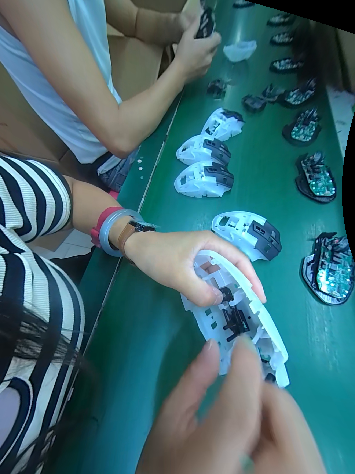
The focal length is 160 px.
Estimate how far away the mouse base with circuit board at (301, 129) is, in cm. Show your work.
Edges: (284, 138), (317, 110)
Actual size ~ 10.3 cm
Size in pixels = sqrt((317 - 284)**2 + (138 - 110)**2) = 43 px
Depth = focal length * actual size / size in pixels = 160 * 10.3 / 43 = 38.3 cm
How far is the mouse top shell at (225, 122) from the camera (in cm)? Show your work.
Edges: (207, 119), (241, 131)
Actual size ~ 8.7 cm
Size in pixels = sqrt((241 - 207)**2 + (131 - 119)**2) = 36 px
Depth = focal length * actual size / size in pixels = 160 * 8.7 / 36 = 38.7 cm
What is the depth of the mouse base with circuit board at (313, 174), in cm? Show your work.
Edges: (319, 151), (319, 203)
Actual size ~ 10.4 cm
Size in pixels = 203 - 151 = 52 px
Depth = focal length * actual size / size in pixels = 160 * 10.4 / 52 = 32.0 cm
